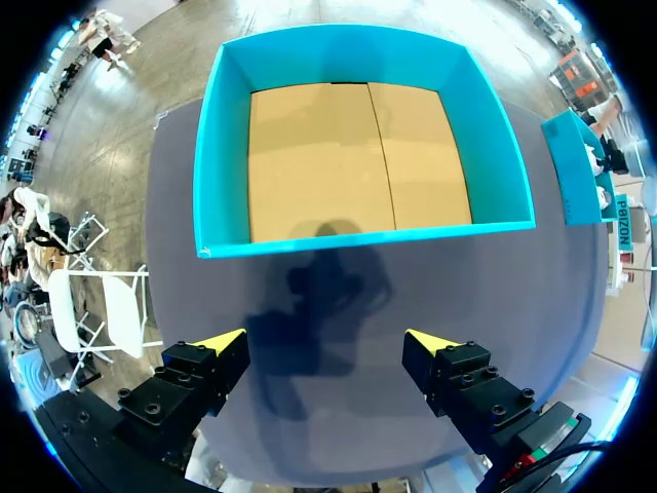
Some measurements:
(1) Depth estimate for the bare cardboard floor at (359, 154), please. Round it.
Solution: 0.31 meters
(2) What depth would a depth sensor at the camera report for the spot at pixel (450, 243)? Round it.
Solution: 0.31 meters
(3) the depth at the spot at pixel (353, 292)? Round it.
Solution: 0.31 meters
(4) How far does the camera sit from the spot at pixel (200, 269)? Round it.
Solution: 0.31 meters
(5) The spot at pixel (450, 243) to the bare cardboard floor at (359, 154), how far? Round it.
Solution: 0.20 meters
(6) Out of the spot at pixel (478, 287) and the spot at pixel (481, 122), which one is the farther away?
Solution: the spot at pixel (478, 287)
(7) Can you tell how far the spot at pixel (277, 298) is from the camera? Round it.
Solution: 0.31 meters
(8) The spot at pixel (319, 370) closer than 0.2 meters to the lens?
Solution: no
